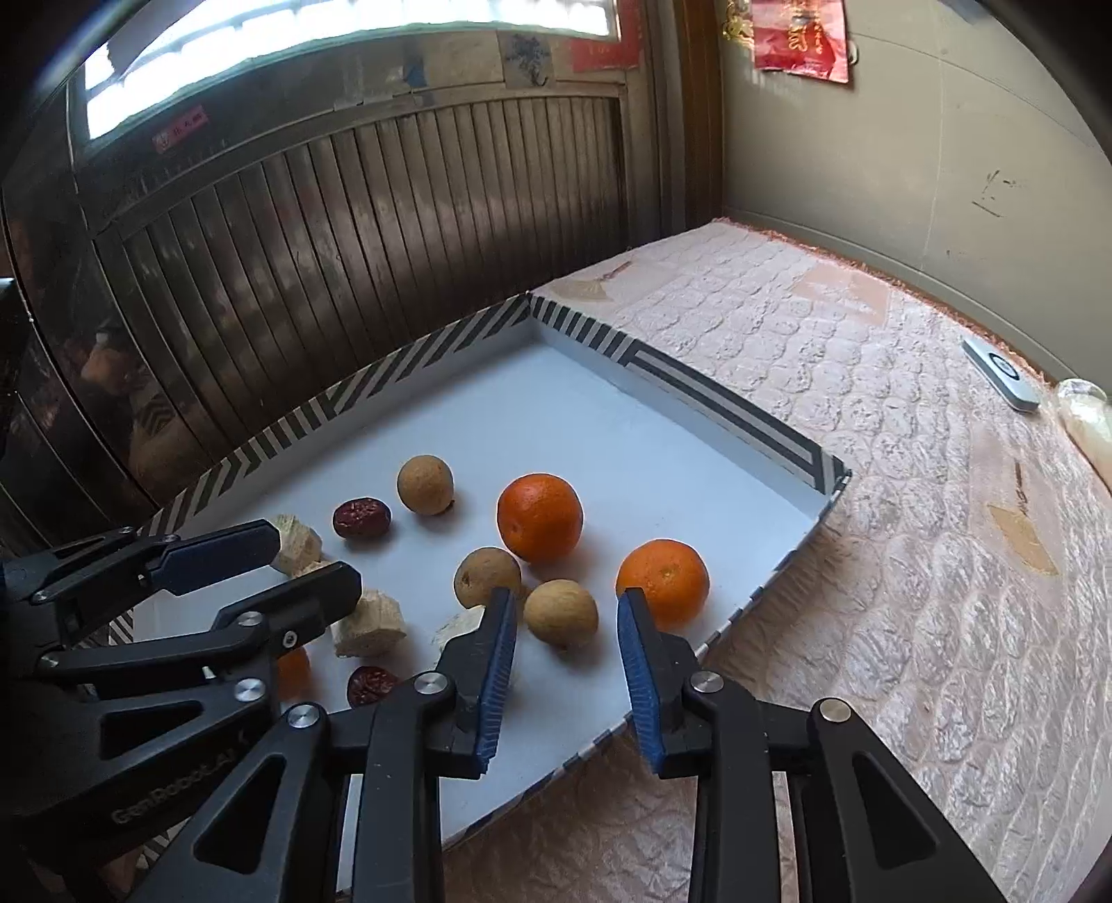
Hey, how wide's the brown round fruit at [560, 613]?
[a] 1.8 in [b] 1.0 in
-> [b] 1.0 in
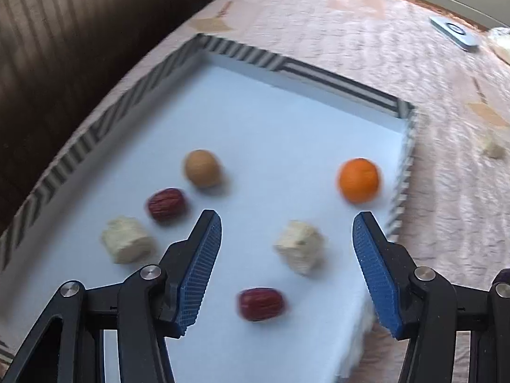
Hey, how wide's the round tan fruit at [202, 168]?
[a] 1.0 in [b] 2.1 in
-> [a] 1.0 in
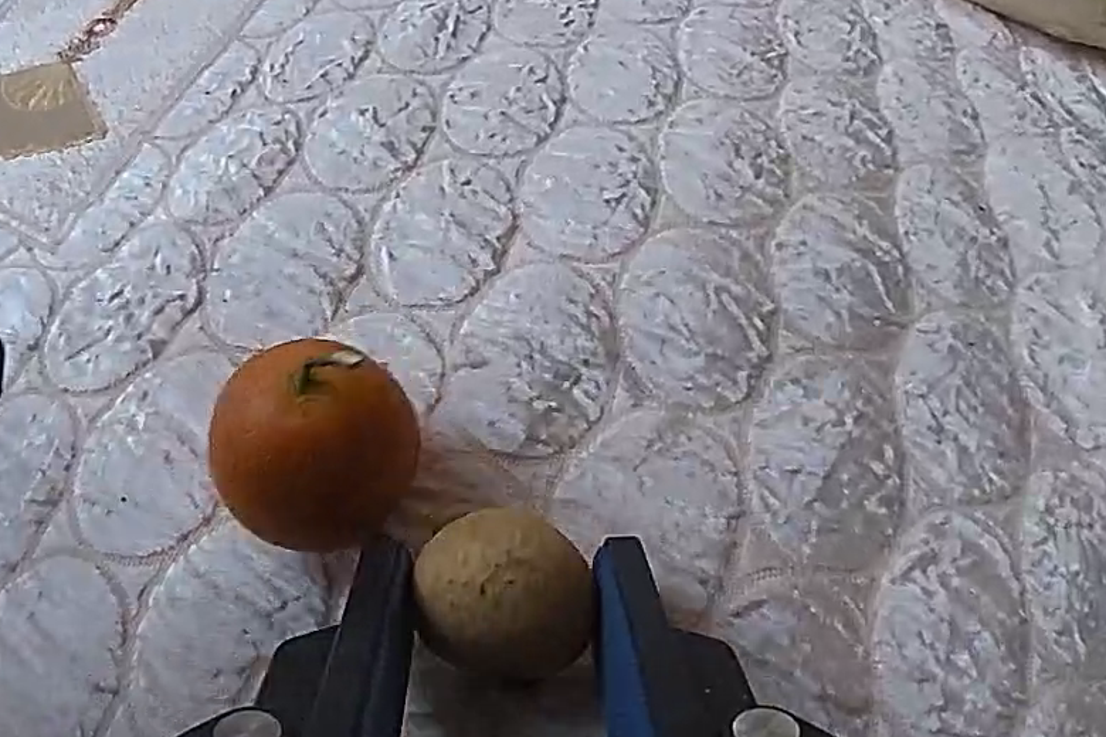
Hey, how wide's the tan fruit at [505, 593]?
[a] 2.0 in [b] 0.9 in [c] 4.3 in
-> [b] 0.9 in
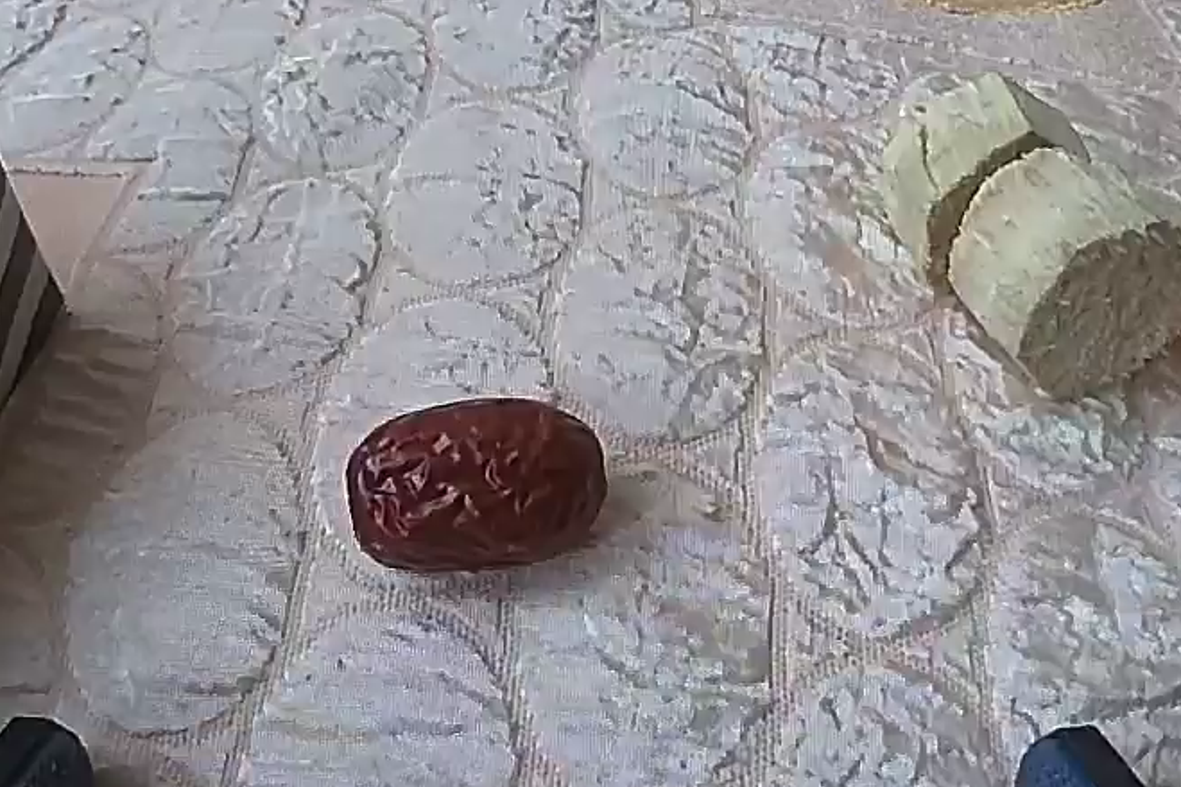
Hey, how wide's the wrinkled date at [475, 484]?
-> 0.8 in
